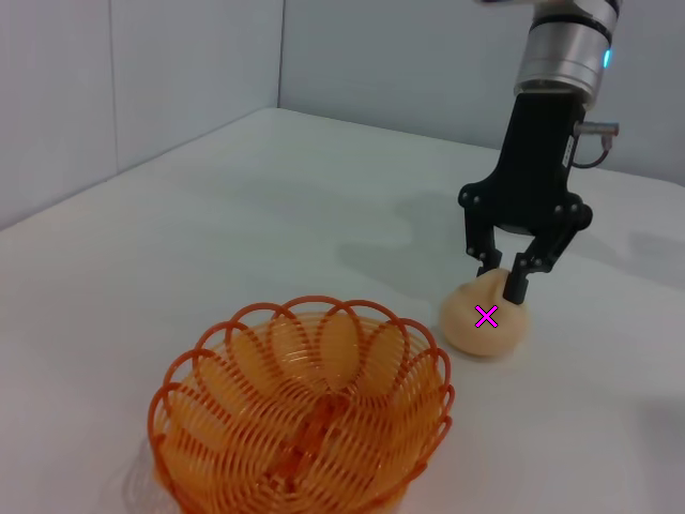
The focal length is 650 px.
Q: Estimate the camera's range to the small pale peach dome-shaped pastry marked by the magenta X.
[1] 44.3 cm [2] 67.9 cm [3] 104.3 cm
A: 1
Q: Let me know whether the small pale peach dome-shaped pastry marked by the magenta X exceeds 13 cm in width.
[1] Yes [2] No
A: 2
